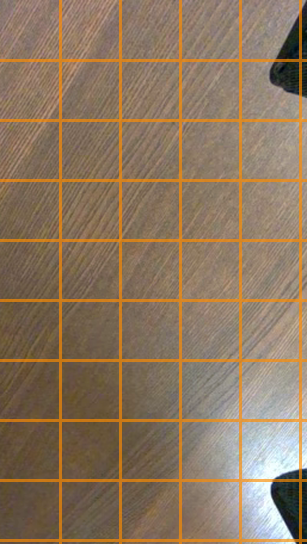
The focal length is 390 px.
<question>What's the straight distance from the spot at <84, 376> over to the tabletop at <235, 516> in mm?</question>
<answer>219 millimeters</answer>
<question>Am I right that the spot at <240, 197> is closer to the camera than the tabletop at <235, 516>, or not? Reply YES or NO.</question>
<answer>YES</answer>
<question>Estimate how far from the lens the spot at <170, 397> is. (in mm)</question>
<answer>376 millimeters</answer>
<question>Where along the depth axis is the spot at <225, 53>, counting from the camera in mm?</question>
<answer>321 millimeters</answer>
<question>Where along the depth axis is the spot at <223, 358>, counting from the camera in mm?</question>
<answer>368 millimeters</answer>
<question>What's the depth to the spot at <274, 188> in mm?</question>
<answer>340 millimeters</answer>
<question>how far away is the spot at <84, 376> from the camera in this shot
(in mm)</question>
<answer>373 millimeters</answer>
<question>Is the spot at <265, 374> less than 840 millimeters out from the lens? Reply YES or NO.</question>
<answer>YES</answer>
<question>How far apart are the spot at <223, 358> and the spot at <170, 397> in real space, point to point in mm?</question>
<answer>65 millimeters</answer>
